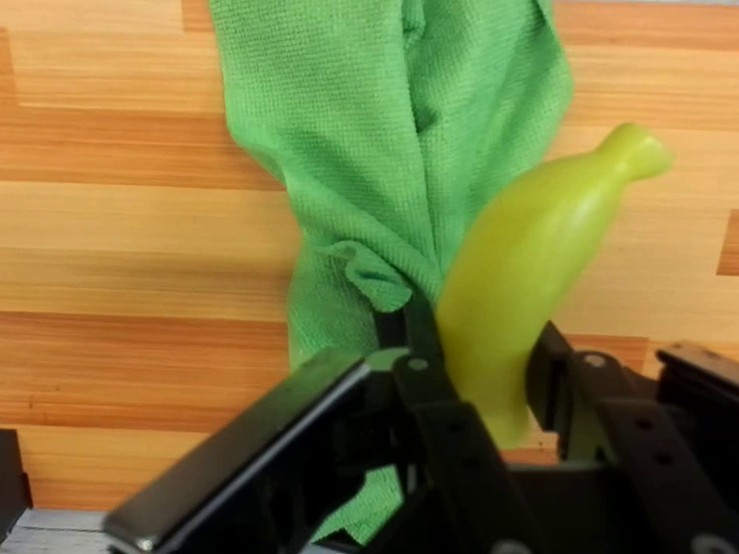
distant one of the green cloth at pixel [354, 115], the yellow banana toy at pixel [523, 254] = the green cloth
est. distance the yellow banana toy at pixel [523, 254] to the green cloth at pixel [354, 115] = 10.3 centimeters
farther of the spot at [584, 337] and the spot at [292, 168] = the spot at [584, 337]
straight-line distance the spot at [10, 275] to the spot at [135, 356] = 6.5 centimeters
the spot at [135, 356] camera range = 27.0 centimeters
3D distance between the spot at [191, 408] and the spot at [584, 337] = 19.0 centimeters
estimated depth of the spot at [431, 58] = 21.3 centimeters
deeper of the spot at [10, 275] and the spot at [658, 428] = the spot at [10, 275]
